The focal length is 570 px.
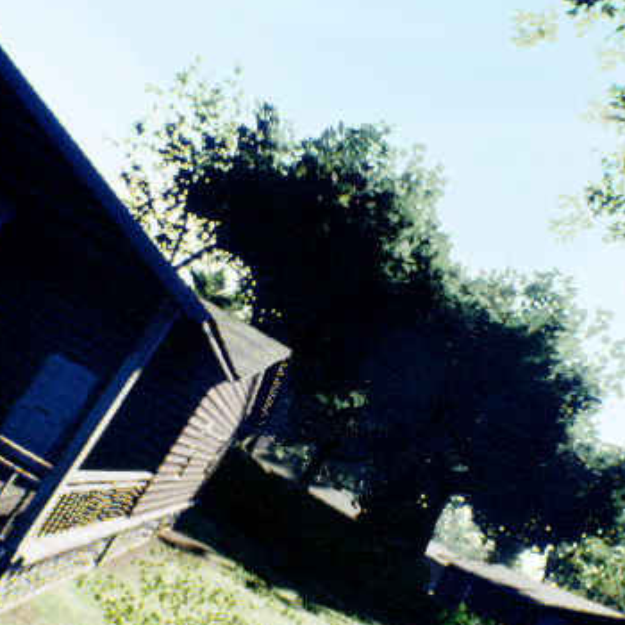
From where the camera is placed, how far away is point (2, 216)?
750 cm

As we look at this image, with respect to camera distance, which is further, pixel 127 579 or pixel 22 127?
pixel 127 579

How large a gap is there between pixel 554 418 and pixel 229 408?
30307mm

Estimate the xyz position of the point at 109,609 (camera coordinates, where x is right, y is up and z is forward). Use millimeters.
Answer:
(-3359, -4958, 9044)

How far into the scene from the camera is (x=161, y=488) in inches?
501

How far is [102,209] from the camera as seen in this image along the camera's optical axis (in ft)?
24.8

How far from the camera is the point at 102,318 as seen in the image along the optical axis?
482 inches

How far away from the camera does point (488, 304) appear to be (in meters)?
43.2

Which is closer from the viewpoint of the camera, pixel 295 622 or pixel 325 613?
pixel 295 622

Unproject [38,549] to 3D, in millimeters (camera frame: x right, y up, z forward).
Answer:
(-3386, -2954, 6866)

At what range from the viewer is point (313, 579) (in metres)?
25.4

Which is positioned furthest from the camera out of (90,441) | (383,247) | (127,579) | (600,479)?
(383,247)

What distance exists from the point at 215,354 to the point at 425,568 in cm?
2456

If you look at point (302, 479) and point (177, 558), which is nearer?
point (177, 558)

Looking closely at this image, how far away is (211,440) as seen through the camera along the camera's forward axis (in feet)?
52.7

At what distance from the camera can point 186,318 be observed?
25.5 ft

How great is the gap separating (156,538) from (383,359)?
25.7 meters

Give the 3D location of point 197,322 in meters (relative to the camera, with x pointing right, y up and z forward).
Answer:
(-1.33, -0.16, 6.70)

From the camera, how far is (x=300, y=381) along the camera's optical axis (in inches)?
2317

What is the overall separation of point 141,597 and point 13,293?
6.77 metres

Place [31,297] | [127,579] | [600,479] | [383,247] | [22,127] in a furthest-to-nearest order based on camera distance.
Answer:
[383,247]
[600,479]
[31,297]
[127,579]
[22,127]

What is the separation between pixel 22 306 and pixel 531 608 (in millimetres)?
35832

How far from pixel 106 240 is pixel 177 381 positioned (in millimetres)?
5095
